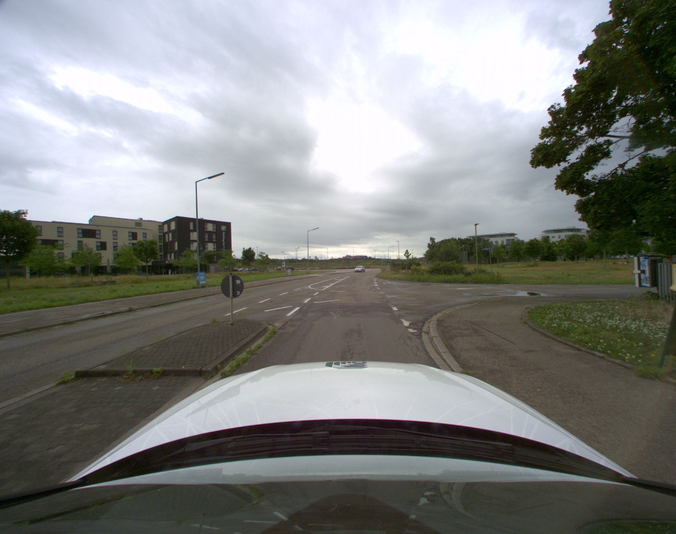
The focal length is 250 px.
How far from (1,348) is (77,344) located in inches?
64.2

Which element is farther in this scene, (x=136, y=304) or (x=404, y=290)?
(x=404, y=290)

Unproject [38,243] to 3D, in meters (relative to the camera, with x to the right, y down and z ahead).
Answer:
(-25.47, -1.79, 21.17)

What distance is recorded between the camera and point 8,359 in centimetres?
467

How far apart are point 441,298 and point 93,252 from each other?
283 feet

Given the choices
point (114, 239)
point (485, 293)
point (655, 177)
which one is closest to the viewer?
point (655, 177)

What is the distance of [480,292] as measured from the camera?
45.6 feet

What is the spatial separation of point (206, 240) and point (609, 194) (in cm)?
8475

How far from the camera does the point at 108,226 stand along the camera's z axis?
66.8 meters

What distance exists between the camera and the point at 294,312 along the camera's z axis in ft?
29.4

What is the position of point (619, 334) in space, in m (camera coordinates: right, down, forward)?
(4.62, 1.15, 4.23)

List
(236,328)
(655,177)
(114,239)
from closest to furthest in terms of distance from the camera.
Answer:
(236,328) < (655,177) < (114,239)

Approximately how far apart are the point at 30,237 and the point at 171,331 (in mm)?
24772

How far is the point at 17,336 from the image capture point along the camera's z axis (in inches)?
256

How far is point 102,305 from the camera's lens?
37.4 ft

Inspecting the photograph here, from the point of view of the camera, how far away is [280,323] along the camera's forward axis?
23.7ft

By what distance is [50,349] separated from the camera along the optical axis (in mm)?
5268

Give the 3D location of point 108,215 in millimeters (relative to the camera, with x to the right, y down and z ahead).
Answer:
(-63903, -13407, 69137)

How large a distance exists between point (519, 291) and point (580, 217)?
5.39 meters

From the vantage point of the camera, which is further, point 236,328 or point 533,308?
point 533,308

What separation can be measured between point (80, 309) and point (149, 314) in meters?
3.59

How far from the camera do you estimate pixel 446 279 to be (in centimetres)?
2314
